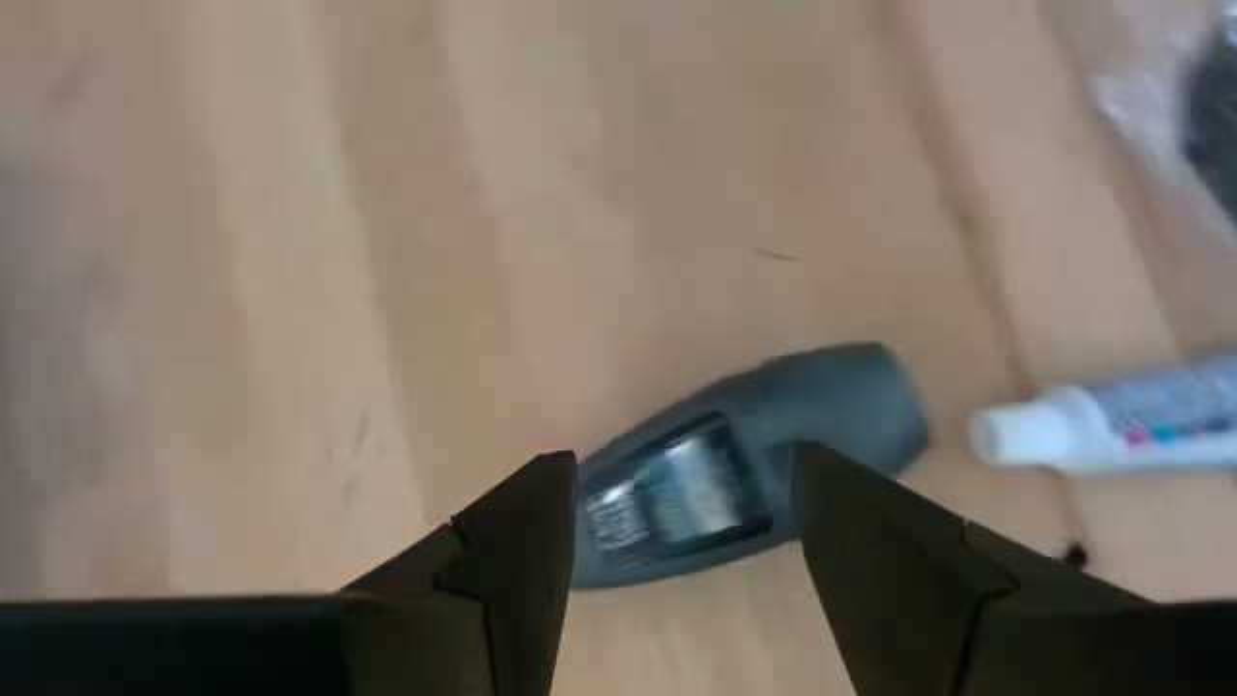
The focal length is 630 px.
(1) From this vantage point, how far off is the bottle?
A. 10 cm B. 16 cm C. 4 cm D. 6 cm
Solution: B. 16 cm
(2) Test: the rounded cap width greater than 4 cm?
A. Yes B. No
Solution: B. No
(3) how far away is the rounded cap from the camera in this shot
A. 9 cm B. 5 cm C. 3 cm D. 17 cm
Solution: D. 17 cm
